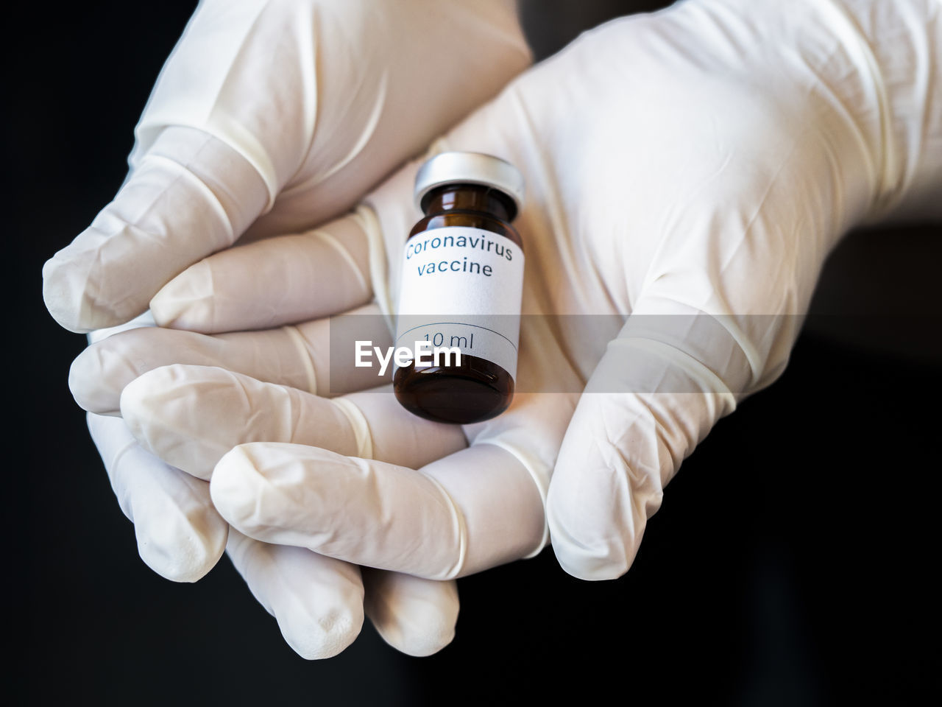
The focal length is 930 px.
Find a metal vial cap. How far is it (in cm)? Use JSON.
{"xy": [469, 174], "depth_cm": 17.9}
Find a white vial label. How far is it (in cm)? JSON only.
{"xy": [461, 294], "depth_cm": 16.8}
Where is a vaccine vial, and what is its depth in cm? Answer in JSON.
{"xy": [461, 289], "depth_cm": 16.8}
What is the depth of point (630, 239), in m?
0.187
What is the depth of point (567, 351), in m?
0.199
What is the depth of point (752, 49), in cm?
20.0
